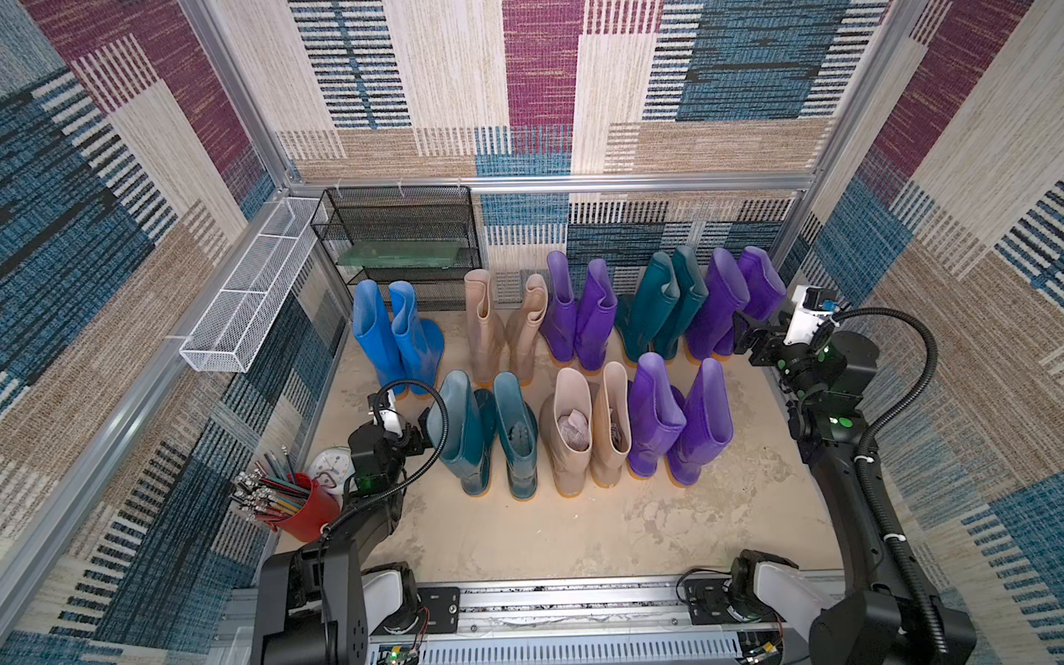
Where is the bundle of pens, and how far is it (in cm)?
(264, 491), 69.5 cm
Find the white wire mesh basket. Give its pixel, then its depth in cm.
(233, 325), 73.0 cm
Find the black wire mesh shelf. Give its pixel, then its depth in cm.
(427, 238), 109.6 cm
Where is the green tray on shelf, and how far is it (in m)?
(364, 254), 0.997 m
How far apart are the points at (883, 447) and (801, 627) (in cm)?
47.3
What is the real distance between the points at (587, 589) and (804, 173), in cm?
101.2
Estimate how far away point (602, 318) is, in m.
0.892
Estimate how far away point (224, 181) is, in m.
0.777
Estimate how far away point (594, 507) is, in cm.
87.2
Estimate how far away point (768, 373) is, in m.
1.091
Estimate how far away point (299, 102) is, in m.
0.828
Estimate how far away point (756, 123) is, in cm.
88.2
